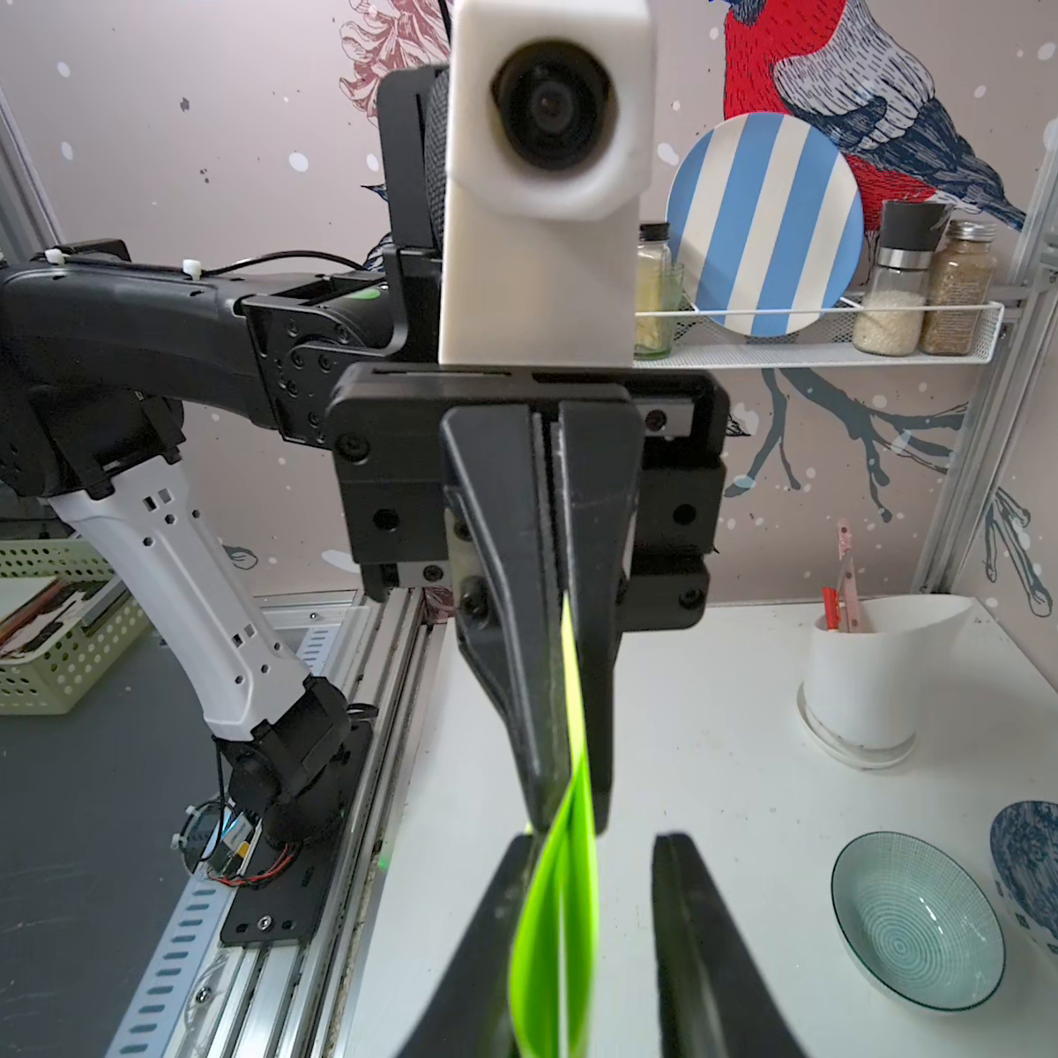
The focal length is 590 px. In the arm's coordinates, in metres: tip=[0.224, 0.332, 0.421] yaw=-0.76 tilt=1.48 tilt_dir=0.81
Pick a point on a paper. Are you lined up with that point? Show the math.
Paper: pixel (551, 914)
Where the gripper would land if lowered straight down: (600, 862)
Error right in the picture ≈ -0.007 m
Error up in the picture ≈ -0.018 m
Picture right, in the arm's axes = (cos(yaw), sin(yaw)) = (cos(-0.76), sin(-0.76)) = (0.725, -0.689)
Picture up, in the arm's axes = (-sin(yaw), cos(yaw)) = (0.689, 0.725)
Move = error right × picture right + error up × picture up = -0.007 × (0.725, -0.689) + (-0.018) × (0.689, 0.725) = (-0.017, -0.008) m
New position = tip + move = (0.224, 0.332) + (-0.017, -0.008) = (0.207, 0.324) m
Length of the move = √((-0.017)² + (-0.008)²) = 0.019 m
Lined up (within 0.02 m)? 0.019 < 0.02, so yes
